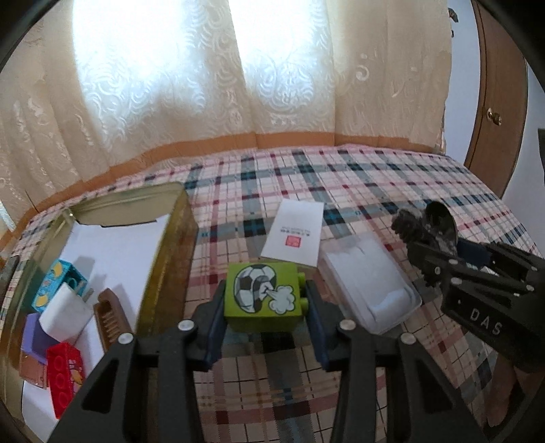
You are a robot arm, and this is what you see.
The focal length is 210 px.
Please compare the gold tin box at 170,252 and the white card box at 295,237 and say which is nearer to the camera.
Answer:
The gold tin box
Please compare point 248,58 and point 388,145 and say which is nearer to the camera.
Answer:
Point 248,58
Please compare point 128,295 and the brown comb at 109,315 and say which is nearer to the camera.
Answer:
The brown comb at 109,315
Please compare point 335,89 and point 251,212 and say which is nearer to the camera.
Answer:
Point 251,212
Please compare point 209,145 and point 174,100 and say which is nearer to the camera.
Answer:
Point 174,100
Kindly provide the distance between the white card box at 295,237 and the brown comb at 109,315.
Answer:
Approx. 15.9 cm
